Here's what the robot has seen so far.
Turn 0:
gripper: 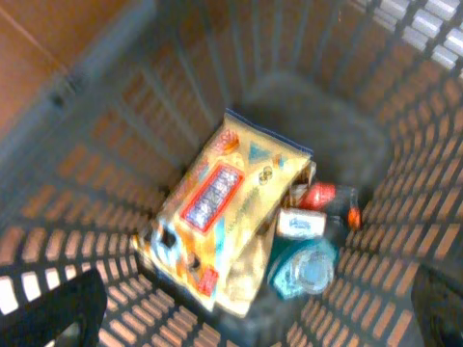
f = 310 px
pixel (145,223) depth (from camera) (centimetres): 40
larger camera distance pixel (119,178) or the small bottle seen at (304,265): small bottle seen at (304,265)
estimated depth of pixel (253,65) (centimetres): 44
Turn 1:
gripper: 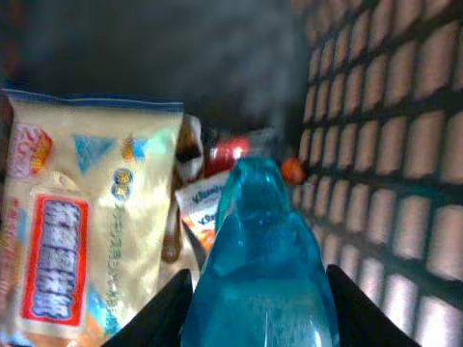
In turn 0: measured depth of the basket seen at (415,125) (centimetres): 38
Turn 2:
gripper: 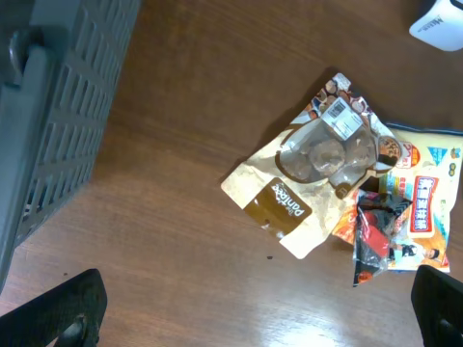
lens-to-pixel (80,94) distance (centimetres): 24
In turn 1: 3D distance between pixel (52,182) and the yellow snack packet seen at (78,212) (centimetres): 3
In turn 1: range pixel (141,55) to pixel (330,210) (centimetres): 20
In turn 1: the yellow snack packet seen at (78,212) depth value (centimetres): 22
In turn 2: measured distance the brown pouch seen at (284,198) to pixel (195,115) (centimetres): 16
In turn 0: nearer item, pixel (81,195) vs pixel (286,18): pixel (81,195)
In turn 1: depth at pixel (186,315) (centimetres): 9
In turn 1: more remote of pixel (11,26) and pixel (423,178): pixel (11,26)
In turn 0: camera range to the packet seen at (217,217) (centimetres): 37
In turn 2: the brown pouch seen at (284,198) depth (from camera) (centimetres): 42
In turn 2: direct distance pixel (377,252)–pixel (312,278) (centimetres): 10
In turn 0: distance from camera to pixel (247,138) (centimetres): 41
